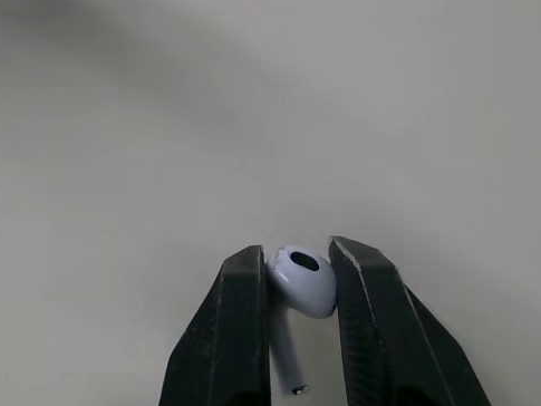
Q1. Who's closer to the camera, the spot at (288, 279) or the spot at (186, 345)?
1. the spot at (288, 279)
2. the spot at (186, 345)
A1. 2

Q2. How much more remote from the camera is the spot at (314, 290) than the spot at (204, 394)?
1. 27 millimetres
2. 72 millimetres
3. 44 millimetres
A2. 1

Q3. As seen in the photo, which lies farther from the camera: the spot at (435, 361) or the spot at (346, 244)?
1. the spot at (346, 244)
2. the spot at (435, 361)
A3. 1

Q4. Length of the straight line joining the spot at (204, 394) and the spot at (288, 279)?
1. 32 millimetres
2. 66 millimetres
3. 93 millimetres
4. 46 millimetres
A4. 1

Q5. How far away does the spot at (380, 329) sit from the point where this was shot?
1. 34 millimetres
2. 258 millimetres
3. 131 millimetres
4. 66 millimetres
A5. 4

Q6. Can you estimate how far the spot at (346, 244) is from the spot at (186, 345)?
1. 39 millimetres
2. 22 millimetres
3. 12 millimetres
4. 7 millimetres
A6. 1

